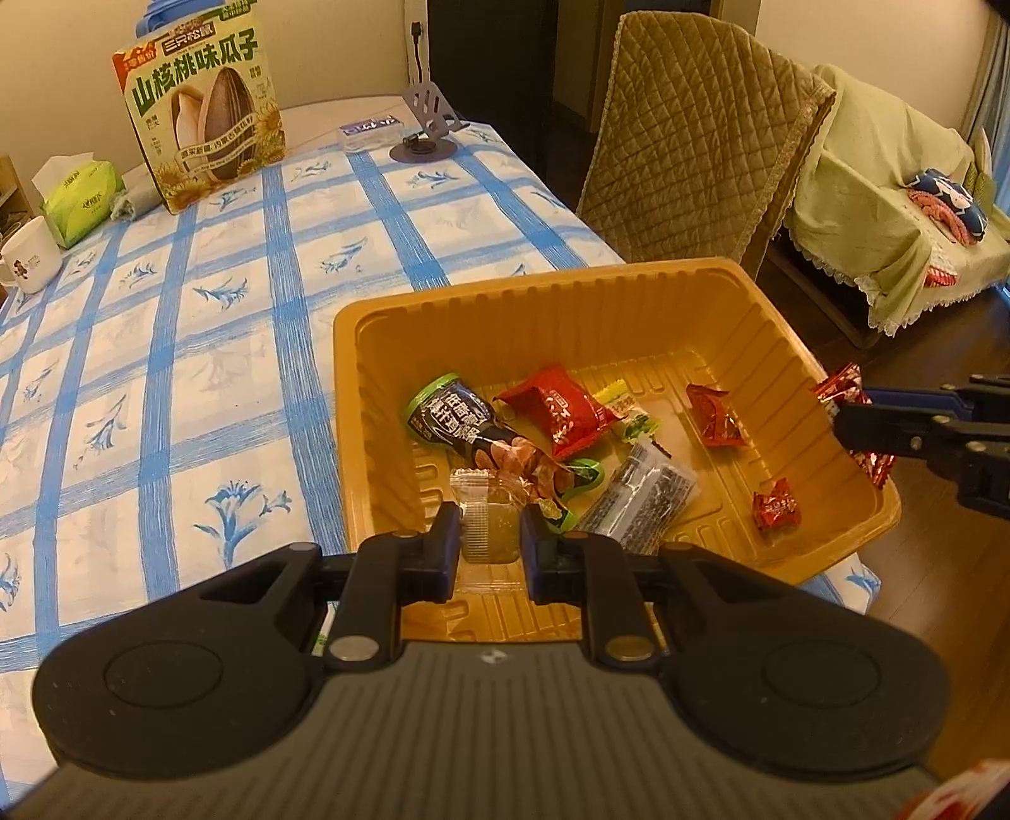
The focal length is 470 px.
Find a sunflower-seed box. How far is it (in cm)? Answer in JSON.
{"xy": [202, 108], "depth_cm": 41.7}
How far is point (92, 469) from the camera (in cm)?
25.7
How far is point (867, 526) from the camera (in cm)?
17.7
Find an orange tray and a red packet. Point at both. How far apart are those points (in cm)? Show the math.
Orange tray: pixel (783, 328), depth ≈ 26.0 cm
Red packet: pixel (564, 409), depth ≈ 26.0 cm
Difference in the image plane ≈ 15.6 cm
Depth difference = 26.0 − 26.0 = 0.0 cm
Straight-line distance = √(difference in the image plane² + depth difference²) = √(15.6² + 0.0²) = 15.6 cm
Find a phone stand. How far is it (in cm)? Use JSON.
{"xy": [423, 125], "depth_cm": 48.9}
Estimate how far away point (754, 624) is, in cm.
6.0
